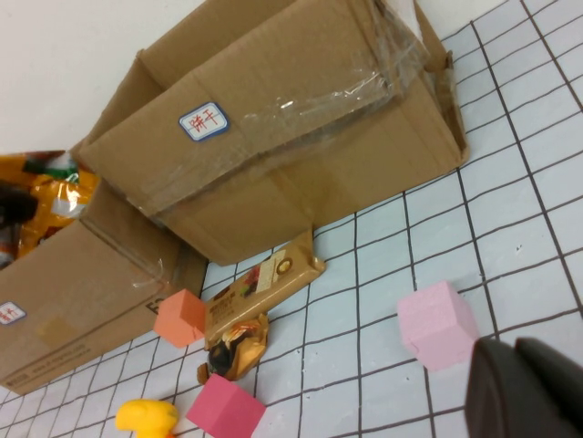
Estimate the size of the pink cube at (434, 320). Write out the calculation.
Actual size ~ 5.1 cm
Edges: (424, 288), (450, 366)
Size in pixels = sqrt((450 - 424)**2 + (366 - 288)**2) = 82 px
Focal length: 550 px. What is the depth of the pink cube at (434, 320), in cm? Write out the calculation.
Distance from the camera = focal length * actual size / size in pixels = 550 * 5.1 / 82 = 34.2 cm
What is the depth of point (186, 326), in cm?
51.4
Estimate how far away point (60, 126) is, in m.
0.690
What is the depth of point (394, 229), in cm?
45.5
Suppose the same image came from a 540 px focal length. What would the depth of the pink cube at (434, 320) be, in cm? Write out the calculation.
Distance from the camera = focal length * actual size / size in pixels = 540 * 5.1 / 82 = 33.6 cm
